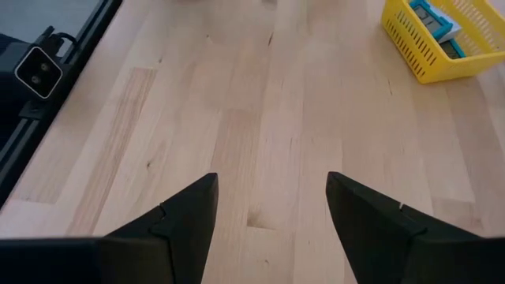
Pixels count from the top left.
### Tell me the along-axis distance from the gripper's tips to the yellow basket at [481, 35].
About 27.5 cm, forward only.

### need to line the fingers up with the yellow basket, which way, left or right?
Right, that's it.

